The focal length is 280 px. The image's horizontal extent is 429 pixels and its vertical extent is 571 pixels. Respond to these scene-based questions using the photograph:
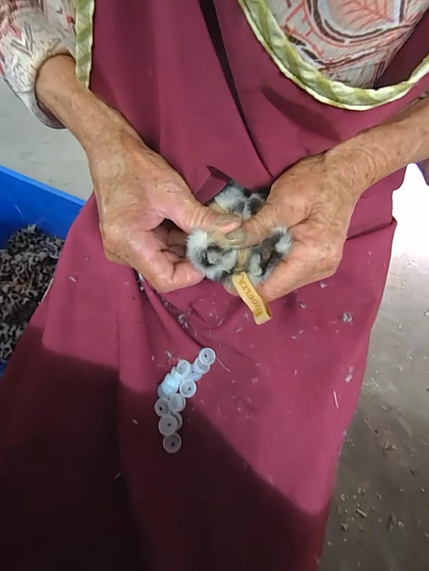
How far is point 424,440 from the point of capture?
0.770m

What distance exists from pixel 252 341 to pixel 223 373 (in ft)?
0.166

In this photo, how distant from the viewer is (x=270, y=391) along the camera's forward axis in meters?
0.221

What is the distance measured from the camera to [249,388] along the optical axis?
23.5cm

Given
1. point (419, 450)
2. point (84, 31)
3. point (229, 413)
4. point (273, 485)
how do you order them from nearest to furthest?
point (84, 31)
point (273, 485)
point (229, 413)
point (419, 450)

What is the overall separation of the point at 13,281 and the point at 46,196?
362mm

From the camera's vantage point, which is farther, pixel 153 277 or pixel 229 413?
pixel 229 413

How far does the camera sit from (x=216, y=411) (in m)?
0.256

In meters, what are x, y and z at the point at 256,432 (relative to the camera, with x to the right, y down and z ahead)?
(0.033, 0.115, 0.220)

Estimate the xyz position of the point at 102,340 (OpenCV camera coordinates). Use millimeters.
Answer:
(-109, 53, 273)

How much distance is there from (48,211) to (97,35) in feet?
3.567

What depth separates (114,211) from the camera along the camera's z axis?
6.93 inches

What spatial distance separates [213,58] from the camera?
0.128 m

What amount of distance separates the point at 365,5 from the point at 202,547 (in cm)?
34.0

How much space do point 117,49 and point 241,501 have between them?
0.334 metres

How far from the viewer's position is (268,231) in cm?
19.1

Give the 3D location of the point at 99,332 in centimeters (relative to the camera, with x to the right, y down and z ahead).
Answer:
(-11.2, 4.6, 27.5)

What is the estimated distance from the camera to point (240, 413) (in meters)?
0.235

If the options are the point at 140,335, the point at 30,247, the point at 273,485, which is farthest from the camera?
the point at 30,247

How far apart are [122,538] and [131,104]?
319 millimetres

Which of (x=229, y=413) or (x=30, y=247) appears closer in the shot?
(x=229, y=413)

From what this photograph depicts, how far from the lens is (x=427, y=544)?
653mm

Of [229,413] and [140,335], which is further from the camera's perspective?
[140,335]
